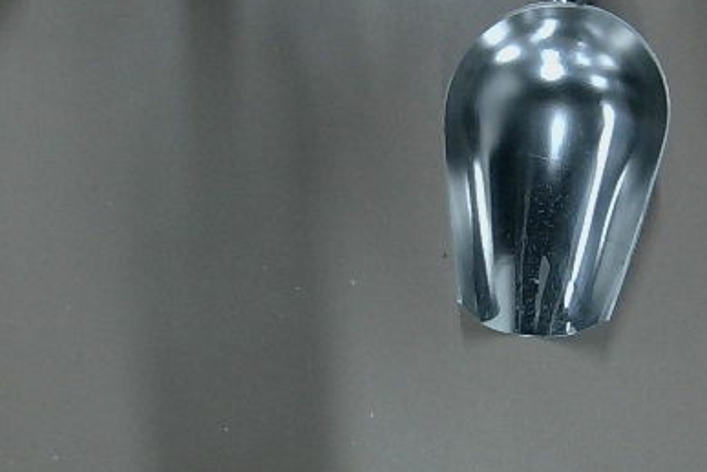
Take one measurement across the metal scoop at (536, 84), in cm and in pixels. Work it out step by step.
Physical span ≈ 9.1 cm
Edges: (450, 84), (665, 84)
Apparent span = 665 − 450 = 215 px
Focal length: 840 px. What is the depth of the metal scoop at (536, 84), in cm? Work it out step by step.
Distance from the camera = focal length × physical span / apparent span = 840 × 9.1 / 215 = 35.6 cm
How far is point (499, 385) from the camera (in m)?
0.40
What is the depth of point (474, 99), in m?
0.37
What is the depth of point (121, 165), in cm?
41.1
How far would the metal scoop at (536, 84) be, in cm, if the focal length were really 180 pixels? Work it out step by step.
Distance from the camera = focal length × physical span / apparent span = 180 × 9.1 / 215 = 7.6 cm
